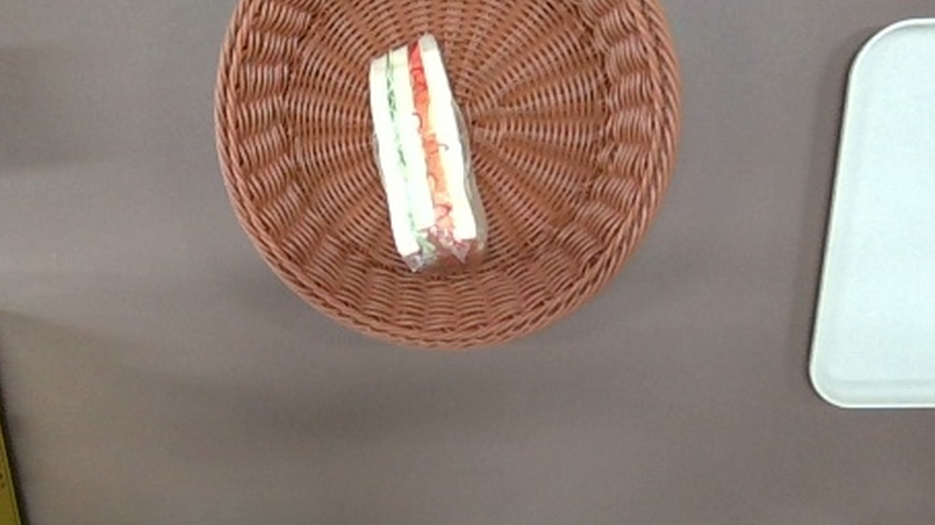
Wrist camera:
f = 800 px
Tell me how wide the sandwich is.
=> 2.2 in or so.
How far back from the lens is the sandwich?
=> That's 18.7 in.
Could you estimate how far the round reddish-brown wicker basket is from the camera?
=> Estimated at 22.1 in.
